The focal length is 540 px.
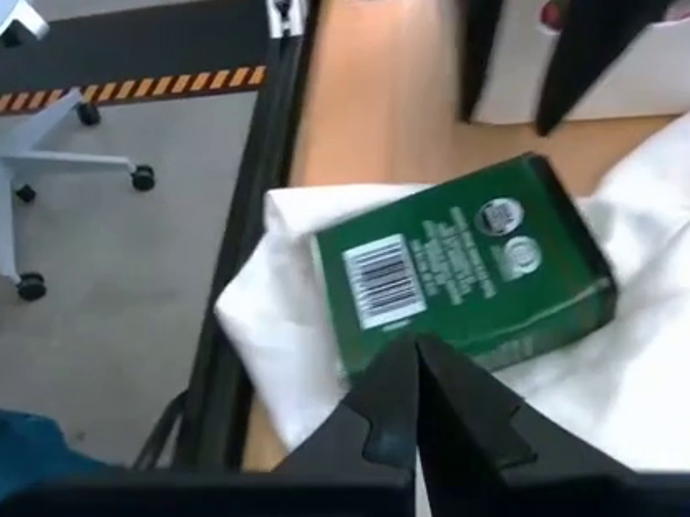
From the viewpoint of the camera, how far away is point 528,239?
15.9cm

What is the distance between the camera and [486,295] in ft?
0.51

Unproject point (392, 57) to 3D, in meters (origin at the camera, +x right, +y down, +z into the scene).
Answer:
(0.026, -0.111, 0.299)

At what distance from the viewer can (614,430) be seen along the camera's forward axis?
0.14m

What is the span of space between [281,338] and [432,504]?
0.343 ft

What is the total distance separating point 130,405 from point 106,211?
22.49 inches

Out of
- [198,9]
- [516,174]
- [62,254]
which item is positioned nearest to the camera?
[516,174]

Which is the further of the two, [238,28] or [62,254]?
[238,28]

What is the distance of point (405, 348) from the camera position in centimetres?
9.6

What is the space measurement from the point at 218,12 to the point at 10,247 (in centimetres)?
106.4

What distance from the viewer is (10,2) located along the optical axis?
110.4 centimetres

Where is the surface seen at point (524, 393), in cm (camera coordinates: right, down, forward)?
(5.1, 3.8, 15.2)

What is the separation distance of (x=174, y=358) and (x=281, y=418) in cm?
105.4

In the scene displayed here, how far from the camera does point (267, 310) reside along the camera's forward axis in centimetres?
19.3

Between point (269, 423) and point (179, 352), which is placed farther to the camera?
point (179, 352)

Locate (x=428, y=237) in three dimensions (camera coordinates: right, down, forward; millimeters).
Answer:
(26, -6, 170)

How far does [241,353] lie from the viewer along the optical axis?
0.630 ft

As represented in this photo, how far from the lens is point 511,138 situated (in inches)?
9.72

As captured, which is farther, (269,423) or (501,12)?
(269,423)

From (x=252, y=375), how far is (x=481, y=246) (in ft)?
0.29

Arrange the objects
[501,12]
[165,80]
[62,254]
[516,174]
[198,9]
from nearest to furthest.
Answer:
[501,12] → [516,174] → [62,254] → [165,80] → [198,9]

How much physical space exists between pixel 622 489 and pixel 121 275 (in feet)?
4.59

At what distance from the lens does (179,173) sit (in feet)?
4.84
